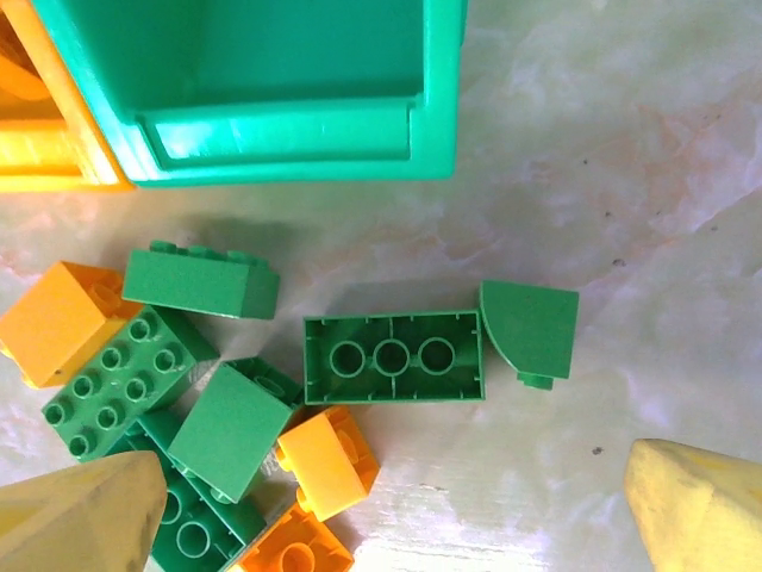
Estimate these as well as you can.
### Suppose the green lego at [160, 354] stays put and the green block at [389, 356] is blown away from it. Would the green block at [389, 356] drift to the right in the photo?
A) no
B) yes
B)

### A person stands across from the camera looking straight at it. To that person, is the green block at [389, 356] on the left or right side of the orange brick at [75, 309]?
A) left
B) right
A)

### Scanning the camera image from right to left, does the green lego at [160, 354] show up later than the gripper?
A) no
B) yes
B)

